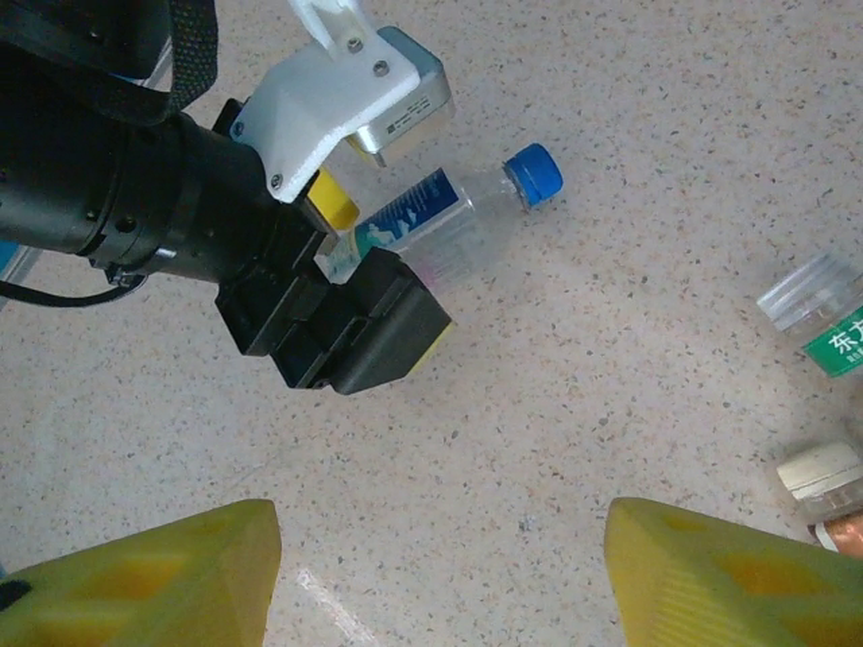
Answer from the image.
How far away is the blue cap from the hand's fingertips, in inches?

9.3 in.

